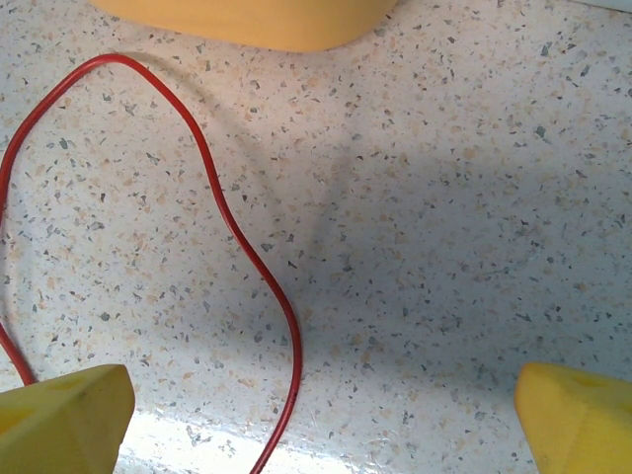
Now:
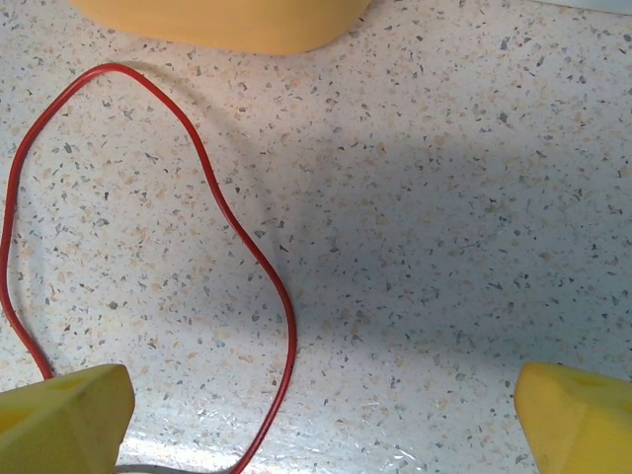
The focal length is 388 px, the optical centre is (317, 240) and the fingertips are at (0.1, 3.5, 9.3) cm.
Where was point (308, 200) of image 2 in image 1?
[321, 213]
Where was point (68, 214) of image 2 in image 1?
[61, 215]
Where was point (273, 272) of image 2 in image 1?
[279, 289]
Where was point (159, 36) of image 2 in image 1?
[167, 25]
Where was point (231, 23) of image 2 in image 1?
[246, 13]
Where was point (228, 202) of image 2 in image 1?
[233, 211]
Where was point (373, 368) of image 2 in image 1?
[384, 401]
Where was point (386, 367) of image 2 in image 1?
[399, 401]
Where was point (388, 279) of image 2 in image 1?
[405, 304]
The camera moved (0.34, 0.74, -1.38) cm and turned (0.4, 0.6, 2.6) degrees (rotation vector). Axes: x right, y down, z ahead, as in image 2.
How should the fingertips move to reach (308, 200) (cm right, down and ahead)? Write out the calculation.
In image 1: (321, 213)
Lens distortion: small
With the camera's turn undone = (321, 213) rotated by (-0.4, -0.6, -2.6) degrees = (316, 216)
Shift in y = 216 - 200 = 16 px
Pixels from centre = 216 - 240 = -24 px
Depth = (focal length × move down - pixels from centre × move ahead) / shift = (388 × 0.74 - (-24) × (-1.38)) / 16 = (287.12 - 33.12) / 16 = 254 / 16 = 15.9 cm
Right of the camera = (x - centre x) × depth / focal length = (308 - 317) × 15.9 / 388 = -0.4 cm
Down from the camera = (y - centre y) × depth / focal length = (200 - 240) × 15.9 / 388 = -1.6 cm
Offset = (right, down, depth) - fingertips = (-0.4, -1.6, 15.9) - (0.1, 3.5, 9.3) = (-0.5, -5.1, 6.6) cm
If I closed now, would that point be between the fingertips? no
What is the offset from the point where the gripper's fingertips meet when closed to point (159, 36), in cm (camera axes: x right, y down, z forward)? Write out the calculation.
In image 1: (167, 25)
Lens distortion: small
With the camera's turn undone = (167, 25) rotated by (-0.4, -0.6, -2.6) degrees = (153, 35)
Shift in x = 153 - 159 = -6 px, too small to triangulate
Estimated depth ≈ 15.8 cm
Right of the camera ≈ -6.5 cm
Down from the camera ≈ -8.5 cm
Offset = (right, down, depth) - fingertips = (-6.5, -8.5, 15.8) - (0.1, 3.5, 9.3) = (-6.6, -12.0, 6.5) cm
If I closed now, would that point be between the fingertips? no
